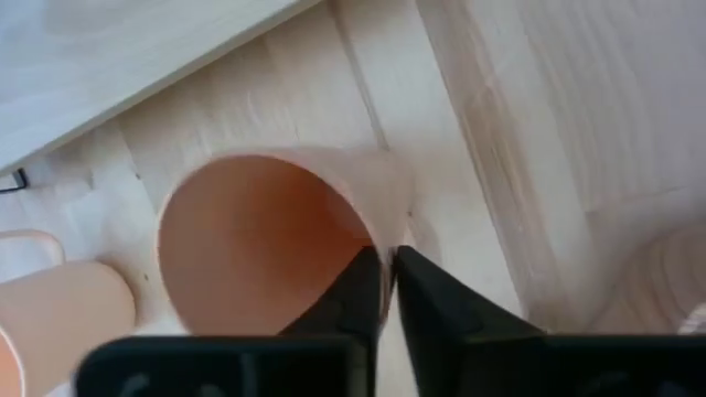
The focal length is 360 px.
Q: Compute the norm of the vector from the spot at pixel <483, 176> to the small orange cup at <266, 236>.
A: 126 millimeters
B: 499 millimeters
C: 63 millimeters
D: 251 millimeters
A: A
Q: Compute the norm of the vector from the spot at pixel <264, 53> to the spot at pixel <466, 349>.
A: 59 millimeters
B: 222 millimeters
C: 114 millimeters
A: B
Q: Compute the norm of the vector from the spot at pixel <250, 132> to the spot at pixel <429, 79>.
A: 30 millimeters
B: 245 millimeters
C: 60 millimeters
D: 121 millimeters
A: D
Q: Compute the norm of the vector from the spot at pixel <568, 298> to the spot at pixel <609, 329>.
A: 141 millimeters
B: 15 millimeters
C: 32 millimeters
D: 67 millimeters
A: C
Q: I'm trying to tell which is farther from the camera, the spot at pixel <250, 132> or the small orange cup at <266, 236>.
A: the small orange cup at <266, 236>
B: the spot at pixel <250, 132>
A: B
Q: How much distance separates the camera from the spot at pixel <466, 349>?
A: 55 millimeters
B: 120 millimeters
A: A
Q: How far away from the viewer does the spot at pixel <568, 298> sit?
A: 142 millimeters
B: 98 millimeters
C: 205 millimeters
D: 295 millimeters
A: C
